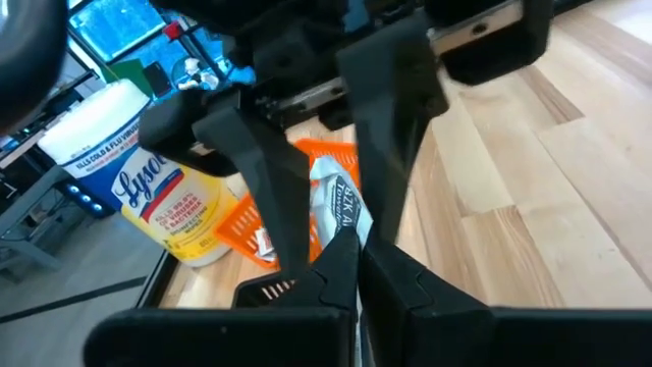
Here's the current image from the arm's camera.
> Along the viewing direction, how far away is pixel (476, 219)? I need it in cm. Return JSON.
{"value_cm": 28.5}
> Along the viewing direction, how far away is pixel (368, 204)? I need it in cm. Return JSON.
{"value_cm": 13.0}
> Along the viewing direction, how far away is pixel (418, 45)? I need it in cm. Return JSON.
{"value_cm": 11.8}
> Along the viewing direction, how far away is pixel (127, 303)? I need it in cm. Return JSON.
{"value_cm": 200.7}
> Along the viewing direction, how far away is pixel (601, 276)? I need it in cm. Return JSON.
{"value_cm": 21.2}
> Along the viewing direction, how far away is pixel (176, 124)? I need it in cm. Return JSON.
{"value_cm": 16.1}
